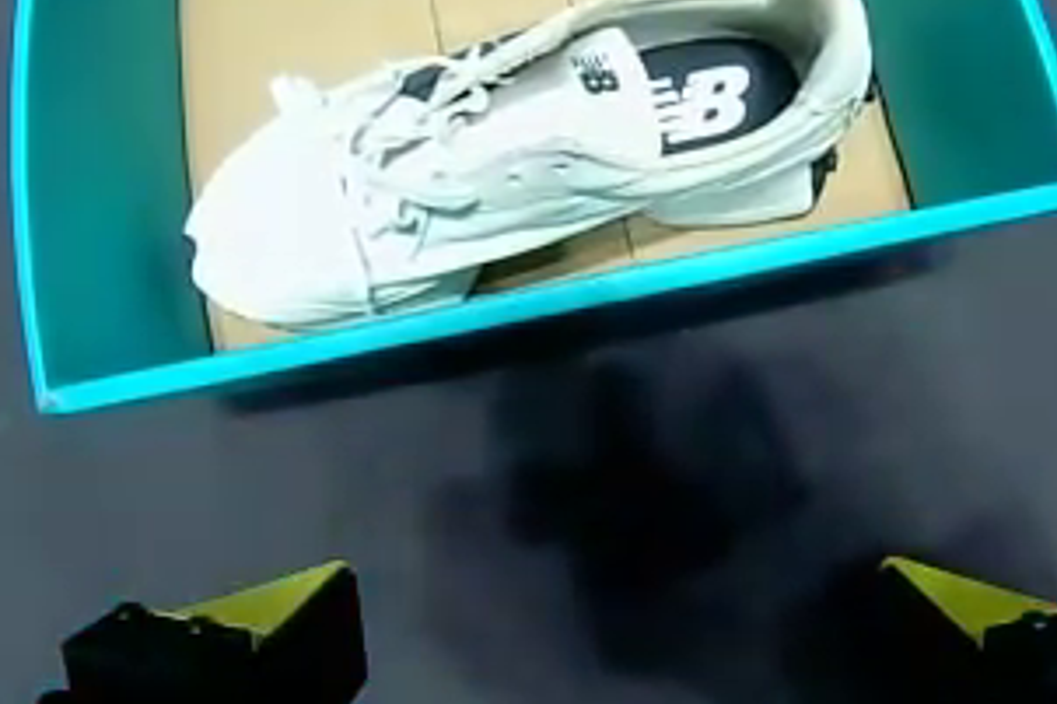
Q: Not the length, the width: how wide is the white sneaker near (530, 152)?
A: Somewhere near 7.5 cm.
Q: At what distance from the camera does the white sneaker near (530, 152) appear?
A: The camera is 23.0 cm from the white sneaker near (530, 152).
